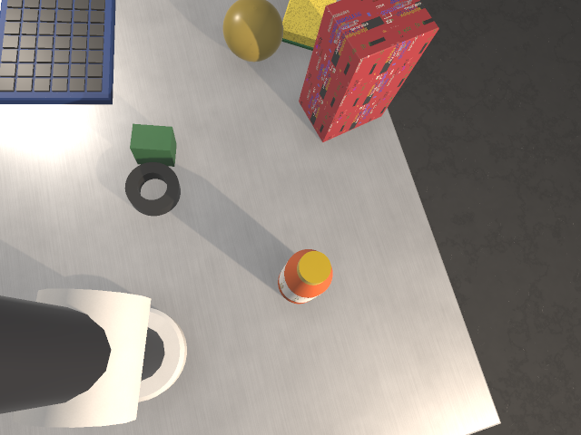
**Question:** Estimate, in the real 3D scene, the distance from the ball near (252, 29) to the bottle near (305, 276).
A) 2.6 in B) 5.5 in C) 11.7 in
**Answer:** C

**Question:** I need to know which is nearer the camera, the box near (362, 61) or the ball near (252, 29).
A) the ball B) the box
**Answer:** B

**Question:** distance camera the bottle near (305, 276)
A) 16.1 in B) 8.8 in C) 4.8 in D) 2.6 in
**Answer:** A

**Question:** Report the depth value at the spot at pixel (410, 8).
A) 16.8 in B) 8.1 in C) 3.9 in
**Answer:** A

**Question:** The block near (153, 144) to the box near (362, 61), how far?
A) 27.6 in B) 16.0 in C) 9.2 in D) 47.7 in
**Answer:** C

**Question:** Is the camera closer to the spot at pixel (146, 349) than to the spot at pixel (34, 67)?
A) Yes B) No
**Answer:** A

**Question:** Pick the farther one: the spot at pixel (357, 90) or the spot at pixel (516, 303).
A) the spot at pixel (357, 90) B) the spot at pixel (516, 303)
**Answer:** B

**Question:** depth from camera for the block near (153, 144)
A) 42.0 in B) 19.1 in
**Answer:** B

